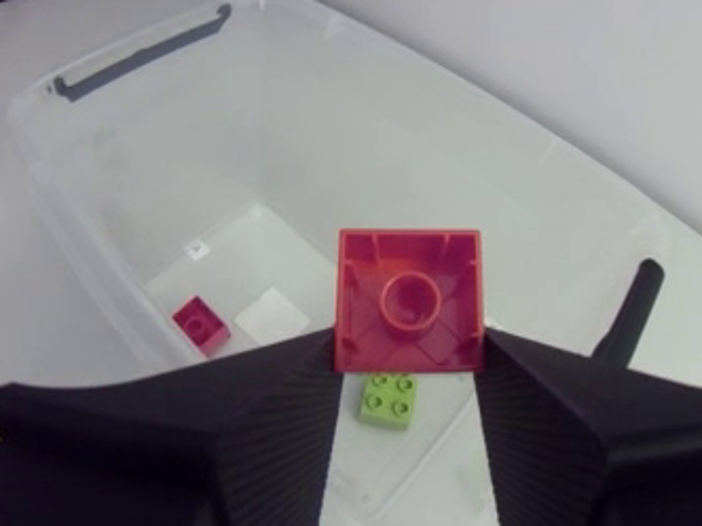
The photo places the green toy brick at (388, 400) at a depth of 10.9 in.
